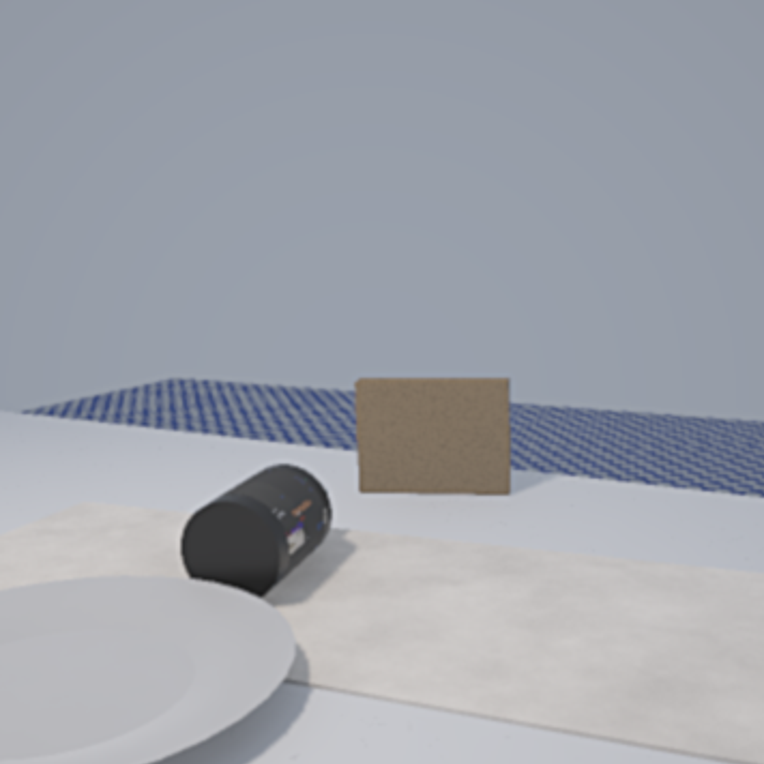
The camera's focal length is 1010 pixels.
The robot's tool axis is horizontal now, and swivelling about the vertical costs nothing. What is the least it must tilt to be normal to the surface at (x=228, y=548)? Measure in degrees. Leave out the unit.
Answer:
0
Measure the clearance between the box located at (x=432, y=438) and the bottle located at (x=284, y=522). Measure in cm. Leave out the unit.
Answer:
12.5
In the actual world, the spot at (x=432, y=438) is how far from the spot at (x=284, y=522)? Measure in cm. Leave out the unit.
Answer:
24.5
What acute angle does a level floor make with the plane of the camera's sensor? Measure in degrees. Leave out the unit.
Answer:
81
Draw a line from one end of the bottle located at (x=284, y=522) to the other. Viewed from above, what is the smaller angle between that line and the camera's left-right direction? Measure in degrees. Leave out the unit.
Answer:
73
